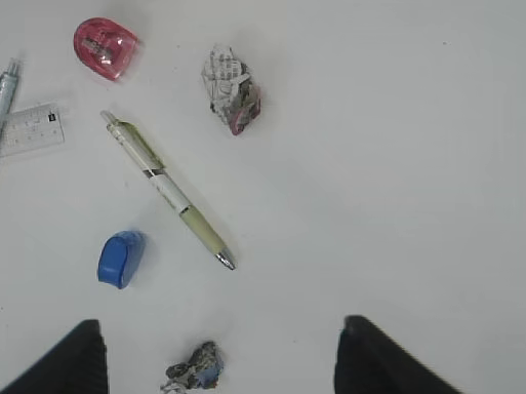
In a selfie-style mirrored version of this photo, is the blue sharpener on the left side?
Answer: no
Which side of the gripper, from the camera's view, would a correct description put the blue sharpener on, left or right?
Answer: left
